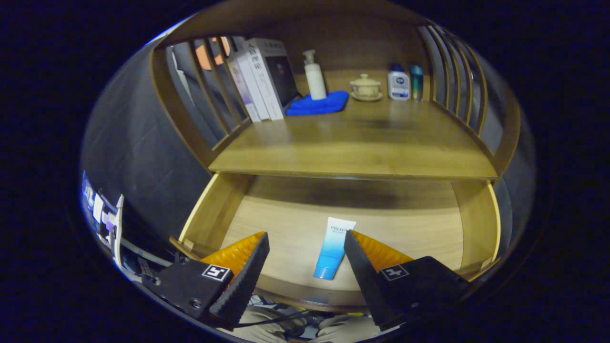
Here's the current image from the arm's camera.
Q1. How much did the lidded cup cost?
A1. I can't tell its price from the photo.

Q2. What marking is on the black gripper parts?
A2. Each has a small white square label with a black symbol on it.

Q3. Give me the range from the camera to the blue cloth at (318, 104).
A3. 340 mm

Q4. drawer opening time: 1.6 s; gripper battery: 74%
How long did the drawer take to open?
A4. 1.6 s

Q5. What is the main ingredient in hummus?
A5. chickpeas

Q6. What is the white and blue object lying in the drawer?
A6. a squeeze tube

